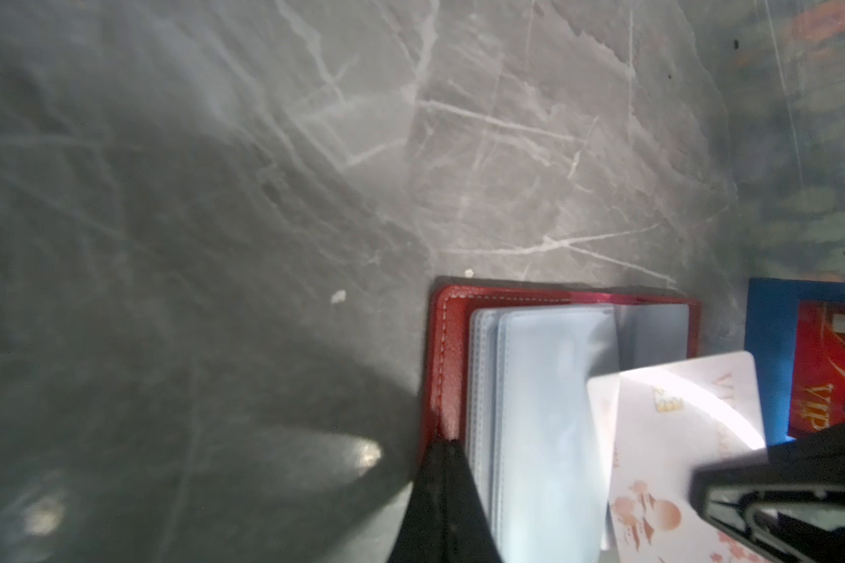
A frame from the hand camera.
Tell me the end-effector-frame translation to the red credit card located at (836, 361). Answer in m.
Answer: 0.247 to the right; 0.054 down; 0.097 forward
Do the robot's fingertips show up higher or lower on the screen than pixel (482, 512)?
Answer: higher
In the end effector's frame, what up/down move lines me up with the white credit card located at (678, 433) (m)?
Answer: 0.024 down
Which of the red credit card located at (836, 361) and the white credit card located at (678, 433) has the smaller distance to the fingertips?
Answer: white credit card
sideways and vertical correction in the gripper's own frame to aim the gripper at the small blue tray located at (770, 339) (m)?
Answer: 0.215 to the right; 0.049 down
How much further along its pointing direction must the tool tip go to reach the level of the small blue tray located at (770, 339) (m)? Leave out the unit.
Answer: 0.112
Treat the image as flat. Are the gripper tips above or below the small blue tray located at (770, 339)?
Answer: below
